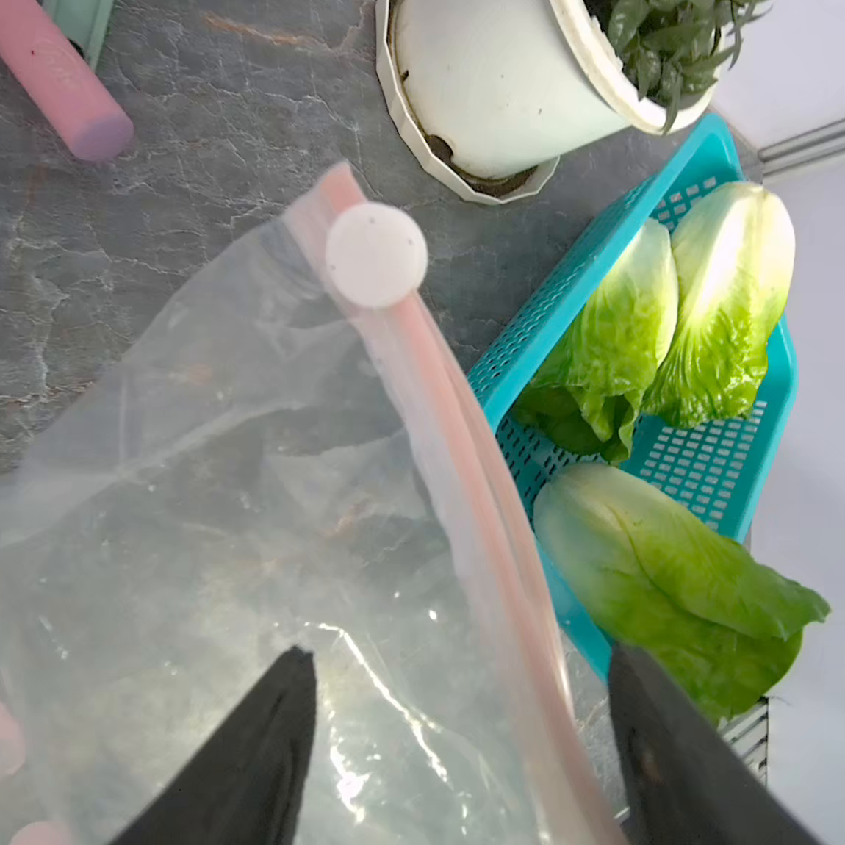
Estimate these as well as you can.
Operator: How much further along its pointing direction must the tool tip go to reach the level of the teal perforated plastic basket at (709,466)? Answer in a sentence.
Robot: The gripper's remaining advance to be level with the teal perforated plastic basket is 308 millimeters.
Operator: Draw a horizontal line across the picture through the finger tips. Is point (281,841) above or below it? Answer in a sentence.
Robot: Point (281,841) appears below the finger tips in the picture.
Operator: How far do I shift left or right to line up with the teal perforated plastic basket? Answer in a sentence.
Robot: The lateral shift required before the jaws line up with the teal perforated plastic basket is 230 millimeters right.
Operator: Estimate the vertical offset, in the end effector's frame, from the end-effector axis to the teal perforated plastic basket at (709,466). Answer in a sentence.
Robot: In the tool frame, the vertical correction needed to align with the teal perforated plastic basket at (709,466) is 165 millimeters down.
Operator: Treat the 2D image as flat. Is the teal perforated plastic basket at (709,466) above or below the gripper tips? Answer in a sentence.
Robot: In the 2D image, the teal perforated plastic basket at (709,466) is above the gripper tips.
